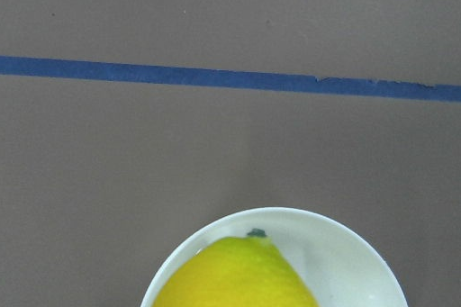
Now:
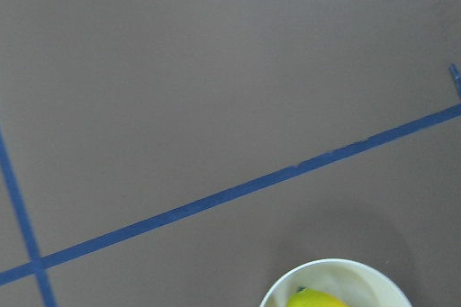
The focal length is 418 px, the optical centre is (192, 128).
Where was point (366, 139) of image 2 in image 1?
[431, 84]
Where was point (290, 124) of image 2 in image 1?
[336, 18]
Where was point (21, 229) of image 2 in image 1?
out of view
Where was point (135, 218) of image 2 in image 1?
[54, 52]
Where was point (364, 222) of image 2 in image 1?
[379, 197]
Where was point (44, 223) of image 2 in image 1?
out of view
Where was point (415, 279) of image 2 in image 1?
[415, 304]
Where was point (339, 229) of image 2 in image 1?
[341, 191]
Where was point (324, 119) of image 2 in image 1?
[386, 32]
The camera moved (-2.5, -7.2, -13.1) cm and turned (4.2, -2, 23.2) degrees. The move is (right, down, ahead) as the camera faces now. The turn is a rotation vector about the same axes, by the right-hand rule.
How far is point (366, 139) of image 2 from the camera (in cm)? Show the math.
In image 1: (431, 84)
Lens distortion: small
Corrected for the turn = (431, 84) rotated by (-4.2, 2, -23.2) degrees = (416, 20)
Shift in y = 20 − 139 = -119 px
Pixels from centre = 20 − 128 = -108 px
Depth = (focal length × move down − pixels from centre × move ahead) / shift = (418 × (-7.2) − (-108) × (-13.1)) / (-119) = (-3009.6 − 1414.8) / (-119) = -4424.4 / (-119) = 37.2 cm
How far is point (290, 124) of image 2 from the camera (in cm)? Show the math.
In image 1: (336, 18)
Lens distortion: small
Corrected for the turn = (336, 18) rotated by (-4.2, 2, -23.2) degrees = (300, -1)
Shift in y = -1 − 124 = -125 px
Pixels from centre = -1 − 128 = -129 px
Depth = (focal length × move down − pixels from centre × move ahead) / shift = (418 × (-7.2) − (-129) × (-13.1)) / (-125) = (-3009.6 − 1689.9) / (-125) = -4699.5 / (-125) = 37.6 cm
